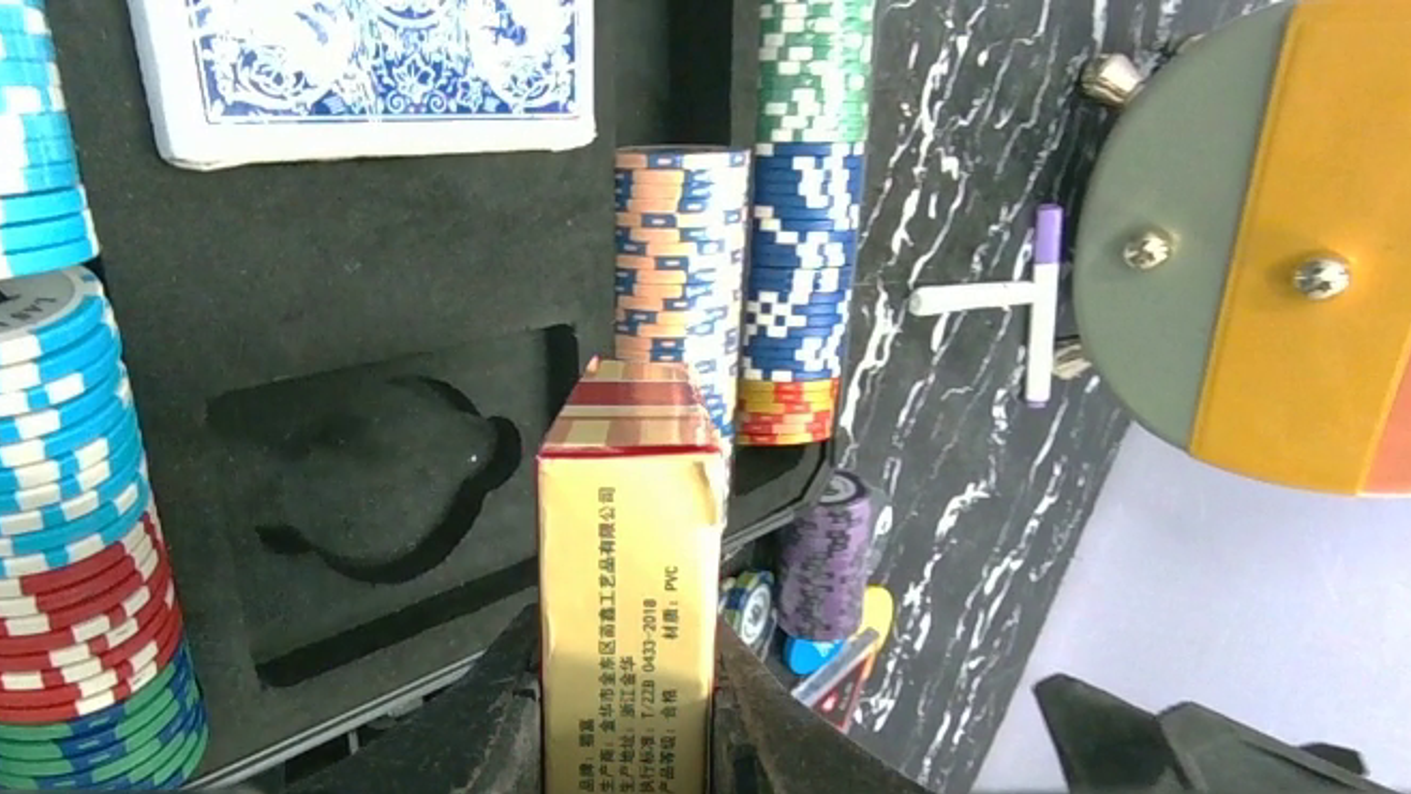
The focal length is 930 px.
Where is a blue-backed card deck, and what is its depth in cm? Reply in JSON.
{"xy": [361, 76], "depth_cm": 16.5}
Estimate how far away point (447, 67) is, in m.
0.175
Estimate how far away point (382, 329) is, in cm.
19.0
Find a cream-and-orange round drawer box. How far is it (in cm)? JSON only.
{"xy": [1337, 237], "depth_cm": 41.5}
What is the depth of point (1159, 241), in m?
0.465
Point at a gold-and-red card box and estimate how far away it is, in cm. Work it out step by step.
Position in the image: (625, 623)
Edges: (542, 662), (714, 659)
Apparent span = sqrt((714 - 542)**2 + (662 - 659)**2) = 172 px
Actual span ~ 1.9 cm
Depth = focal length * actual span / apparent span = 930 * 1.9 / 172 = 10.3 cm
